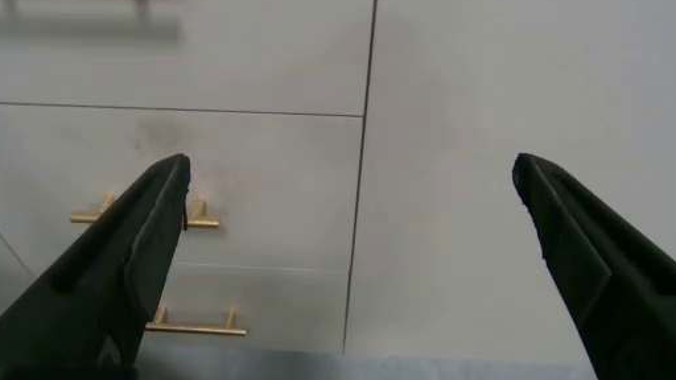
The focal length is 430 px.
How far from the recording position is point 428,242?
1.513 ft

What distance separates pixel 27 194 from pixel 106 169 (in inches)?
4.06

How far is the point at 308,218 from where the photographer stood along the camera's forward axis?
1.425 ft

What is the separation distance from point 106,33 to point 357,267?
34.4 centimetres

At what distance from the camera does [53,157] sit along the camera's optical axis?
37.4 centimetres

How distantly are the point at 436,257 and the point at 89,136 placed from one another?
365 mm

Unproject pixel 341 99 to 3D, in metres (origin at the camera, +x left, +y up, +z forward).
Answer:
(-0.002, 0.068, 0.324)

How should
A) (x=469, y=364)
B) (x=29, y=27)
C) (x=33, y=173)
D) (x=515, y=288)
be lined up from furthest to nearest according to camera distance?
(x=469, y=364) → (x=515, y=288) → (x=33, y=173) → (x=29, y=27)

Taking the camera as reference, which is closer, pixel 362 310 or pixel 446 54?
pixel 446 54

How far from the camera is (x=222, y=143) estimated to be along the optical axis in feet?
1.17

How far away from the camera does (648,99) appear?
322 millimetres

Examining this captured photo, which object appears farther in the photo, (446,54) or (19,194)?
(19,194)

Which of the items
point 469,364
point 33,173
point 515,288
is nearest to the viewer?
point 33,173

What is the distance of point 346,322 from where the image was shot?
61.9cm

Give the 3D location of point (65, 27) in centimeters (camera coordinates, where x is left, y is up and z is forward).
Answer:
(18.5, 11.1, 28.0)

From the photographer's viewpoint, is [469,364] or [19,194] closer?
[19,194]

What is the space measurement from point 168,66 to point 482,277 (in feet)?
1.34

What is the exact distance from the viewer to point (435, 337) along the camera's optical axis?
64.8 centimetres

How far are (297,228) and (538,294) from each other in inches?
12.67

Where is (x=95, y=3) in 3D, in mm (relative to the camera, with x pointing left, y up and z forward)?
(157, 121, 267)

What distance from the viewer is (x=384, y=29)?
280 millimetres

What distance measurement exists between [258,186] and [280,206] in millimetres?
34

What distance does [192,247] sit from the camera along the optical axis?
479 millimetres
